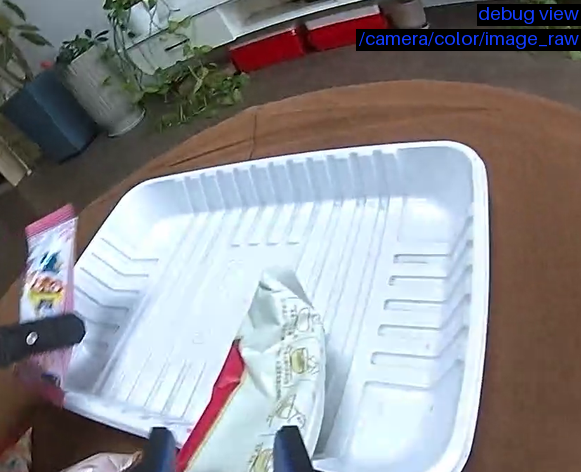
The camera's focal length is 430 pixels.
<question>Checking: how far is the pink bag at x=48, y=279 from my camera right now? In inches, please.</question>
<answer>~8.8 inches</answer>
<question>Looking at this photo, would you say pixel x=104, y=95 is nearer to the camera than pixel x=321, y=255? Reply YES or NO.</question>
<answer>NO</answer>
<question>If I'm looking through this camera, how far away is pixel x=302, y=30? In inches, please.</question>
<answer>~70.4 inches</answer>
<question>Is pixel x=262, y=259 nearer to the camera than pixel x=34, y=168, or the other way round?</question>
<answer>pixel x=262, y=259</answer>
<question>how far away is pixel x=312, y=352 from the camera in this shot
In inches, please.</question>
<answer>~6.2 inches</answer>
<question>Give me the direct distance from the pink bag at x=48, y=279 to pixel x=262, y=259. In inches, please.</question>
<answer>~5.2 inches</answer>
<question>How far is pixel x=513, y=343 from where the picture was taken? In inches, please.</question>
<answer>~6.8 inches</answer>
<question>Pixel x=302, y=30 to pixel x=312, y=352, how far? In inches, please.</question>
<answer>~74.8 inches</answer>
